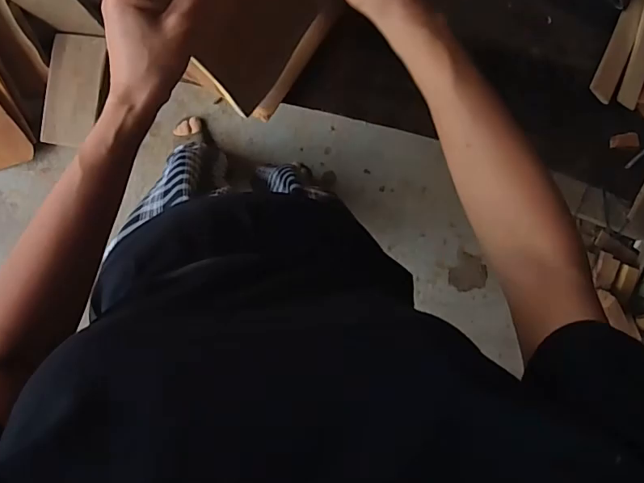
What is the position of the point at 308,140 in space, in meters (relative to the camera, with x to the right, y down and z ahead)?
(-0.033, -0.265, 1.288)

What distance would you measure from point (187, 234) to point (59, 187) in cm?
11.7

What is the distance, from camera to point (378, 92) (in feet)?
1.865

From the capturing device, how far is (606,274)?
60.21 inches

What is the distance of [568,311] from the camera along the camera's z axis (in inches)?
11.00

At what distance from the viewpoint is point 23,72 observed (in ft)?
3.251

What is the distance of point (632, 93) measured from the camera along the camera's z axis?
605 millimetres

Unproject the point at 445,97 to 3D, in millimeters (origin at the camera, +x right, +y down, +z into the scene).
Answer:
(88, -96, 328)

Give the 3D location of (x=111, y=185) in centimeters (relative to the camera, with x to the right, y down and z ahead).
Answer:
(-14.1, -3.6, 31.2)

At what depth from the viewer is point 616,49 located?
575 millimetres

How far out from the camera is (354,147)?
4.323 ft

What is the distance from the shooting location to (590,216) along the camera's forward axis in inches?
56.68

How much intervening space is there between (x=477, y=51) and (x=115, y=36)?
1.544 ft

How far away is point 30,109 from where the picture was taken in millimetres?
1061
